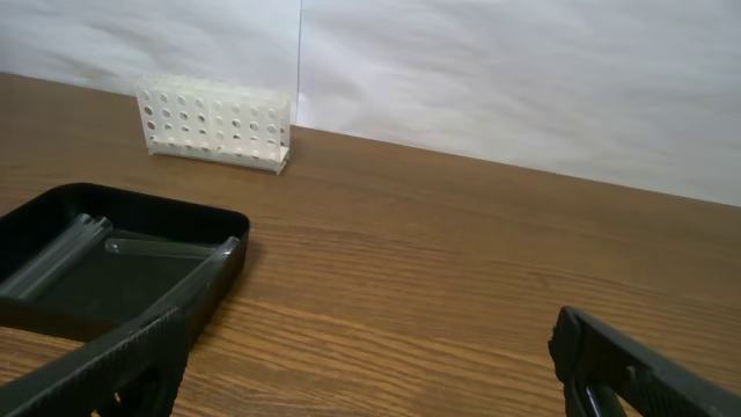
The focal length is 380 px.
Looking down the gripper's axis, how far ahead of the tips is the white rack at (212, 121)? No need to be exact. ~39 centimetres
Operator question: is the white rack on the right of the gripper? Reply YES or NO. NO
